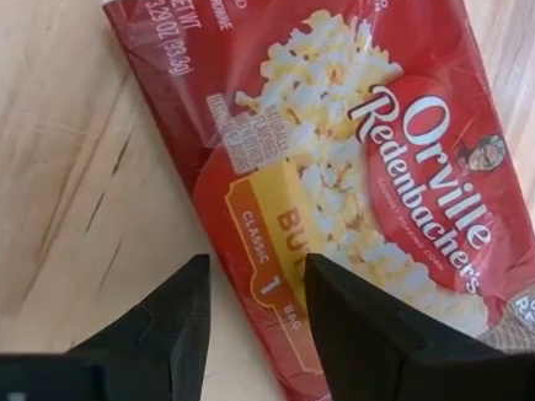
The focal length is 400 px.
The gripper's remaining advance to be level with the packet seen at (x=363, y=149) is 15 mm.
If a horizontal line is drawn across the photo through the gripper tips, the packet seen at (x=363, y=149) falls above it.
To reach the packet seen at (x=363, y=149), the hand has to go right.
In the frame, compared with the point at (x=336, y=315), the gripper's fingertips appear higher.
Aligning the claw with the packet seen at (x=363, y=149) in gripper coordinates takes 29 mm to the right and 30 mm up.
